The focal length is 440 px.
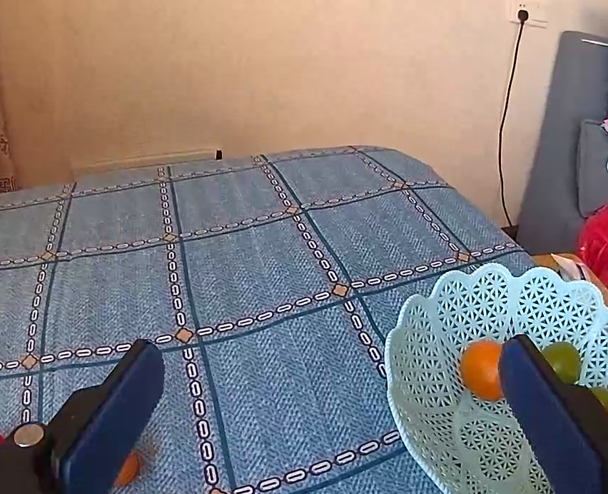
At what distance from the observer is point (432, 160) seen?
4.404 ft

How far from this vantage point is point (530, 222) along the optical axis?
1530 mm

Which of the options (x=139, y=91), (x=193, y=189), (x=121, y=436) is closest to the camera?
(x=121, y=436)

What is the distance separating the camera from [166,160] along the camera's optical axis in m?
1.12

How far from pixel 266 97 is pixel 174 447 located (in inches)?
39.19

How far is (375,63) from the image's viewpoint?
43.88 inches

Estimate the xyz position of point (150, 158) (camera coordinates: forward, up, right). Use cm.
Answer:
(110.7, 22.9, -41.2)

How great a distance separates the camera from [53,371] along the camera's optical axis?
0.27m

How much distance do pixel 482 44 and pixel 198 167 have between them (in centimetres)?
104.2

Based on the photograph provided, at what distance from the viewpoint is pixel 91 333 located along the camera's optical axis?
0.31 m

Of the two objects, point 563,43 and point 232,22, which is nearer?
point 232,22

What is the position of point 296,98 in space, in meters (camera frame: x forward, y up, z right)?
(1.118, 0.393, -0.023)

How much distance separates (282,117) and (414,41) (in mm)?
430

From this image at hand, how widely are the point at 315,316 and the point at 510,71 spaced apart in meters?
1.27

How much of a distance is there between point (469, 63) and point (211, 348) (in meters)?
1.21

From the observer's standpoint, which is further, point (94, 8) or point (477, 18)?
point (477, 18)

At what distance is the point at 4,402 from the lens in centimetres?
24.5

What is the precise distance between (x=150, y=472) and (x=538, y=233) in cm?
160.7

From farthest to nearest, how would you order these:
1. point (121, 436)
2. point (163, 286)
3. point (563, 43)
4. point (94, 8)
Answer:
1. point (563, 43)
2. point (94, 8)
3. point (163, 286)
4. point (121, 436)

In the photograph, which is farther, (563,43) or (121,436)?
(563,43)

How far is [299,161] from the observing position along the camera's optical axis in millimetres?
542

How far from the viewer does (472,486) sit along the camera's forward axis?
0.679ft

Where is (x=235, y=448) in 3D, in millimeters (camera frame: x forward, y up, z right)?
(245, -122, -42)
